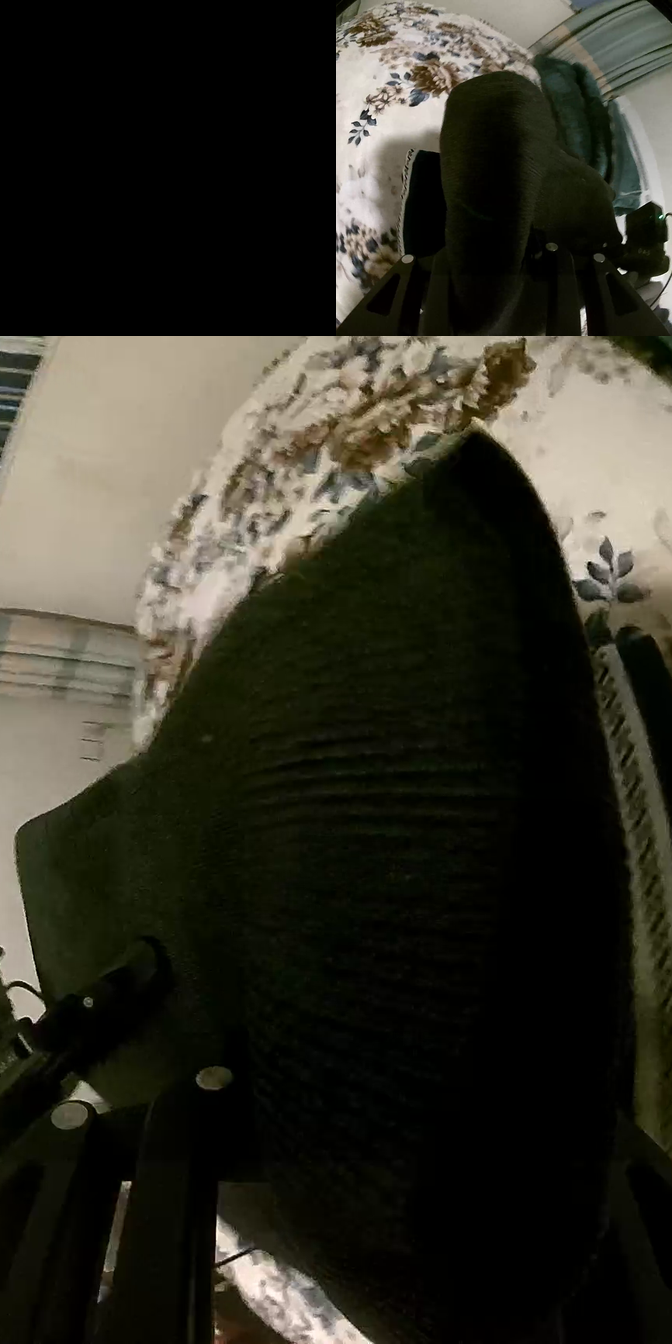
Prompt: Depth estimate for the spot at 460,71, please. In cm, please. Digits only.
Response: 39.6

Prompt: Depth estimate for the teal blanket at 575,119, please. In cm, please. Digits only.
Response: 49.0

Prompt: Depth estimate for the black ribbed knit garment at 500,155, please. In cm, please. Digits only.
Response: 6.7

